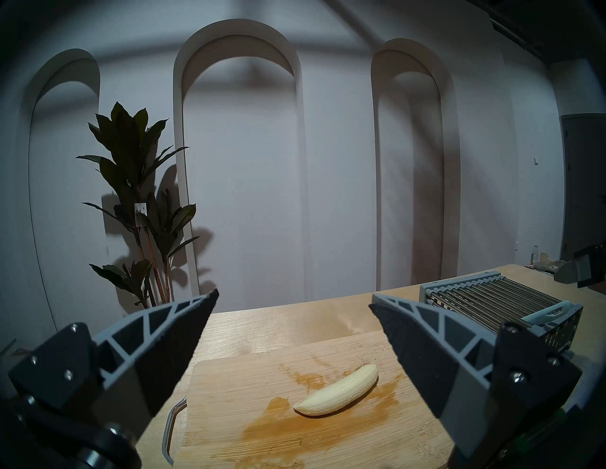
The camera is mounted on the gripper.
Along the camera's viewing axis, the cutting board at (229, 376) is 0.322 metres out.
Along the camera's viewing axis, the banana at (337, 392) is 0.258 metres out.
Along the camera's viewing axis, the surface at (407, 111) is 1.790 metres out.
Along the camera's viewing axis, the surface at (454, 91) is 1.652 metres out.
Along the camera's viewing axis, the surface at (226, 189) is 1.587 metres out.
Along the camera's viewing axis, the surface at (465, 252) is 1.866 metres out.
